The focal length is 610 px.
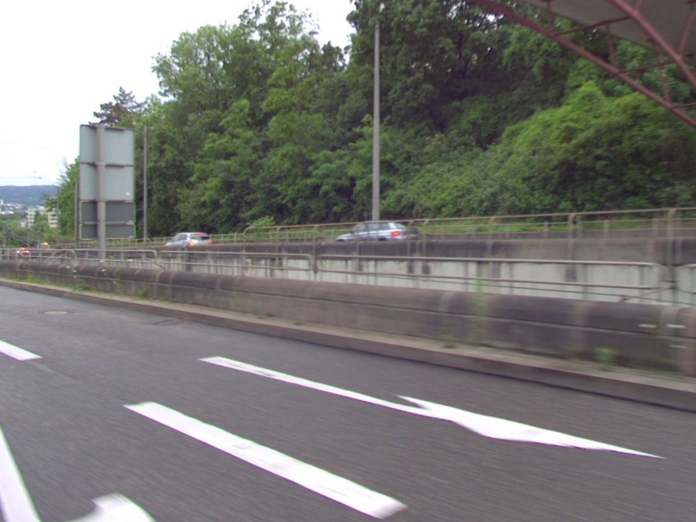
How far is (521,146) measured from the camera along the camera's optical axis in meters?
28.8

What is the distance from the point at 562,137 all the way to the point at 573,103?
520 centimetres

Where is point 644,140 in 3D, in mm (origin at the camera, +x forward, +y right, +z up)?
(23323, 11396, 4508)

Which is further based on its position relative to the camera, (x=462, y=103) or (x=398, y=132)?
(x=462, y=103)

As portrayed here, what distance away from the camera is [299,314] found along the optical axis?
9.68 m

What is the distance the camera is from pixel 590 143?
24288mm

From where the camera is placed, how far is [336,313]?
905 cm

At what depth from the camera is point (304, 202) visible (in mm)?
40425

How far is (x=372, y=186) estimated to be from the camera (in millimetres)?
37292

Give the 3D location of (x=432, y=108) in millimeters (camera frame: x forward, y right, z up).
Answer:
(38275, 5327, 9395)

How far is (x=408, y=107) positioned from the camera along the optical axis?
36.1 metres

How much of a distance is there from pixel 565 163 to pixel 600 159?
52.9 inches

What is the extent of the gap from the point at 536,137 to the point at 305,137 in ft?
61.8

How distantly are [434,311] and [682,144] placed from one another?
65.1ft

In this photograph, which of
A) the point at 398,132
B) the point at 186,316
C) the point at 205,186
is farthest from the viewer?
the point at 205,186

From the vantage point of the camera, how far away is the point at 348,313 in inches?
349

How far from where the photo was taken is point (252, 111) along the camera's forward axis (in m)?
49.3

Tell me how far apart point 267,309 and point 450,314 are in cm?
368

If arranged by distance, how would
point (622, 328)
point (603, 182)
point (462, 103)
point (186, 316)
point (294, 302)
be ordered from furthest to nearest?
point (462, 103), point (603, 182), point (186, 316), point (294, 302), point (622, 328)

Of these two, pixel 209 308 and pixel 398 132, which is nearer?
pixel 209 308

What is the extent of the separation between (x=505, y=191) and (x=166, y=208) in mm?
36252

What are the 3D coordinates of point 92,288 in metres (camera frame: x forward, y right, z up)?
(15.73, -6.53, -0.67)
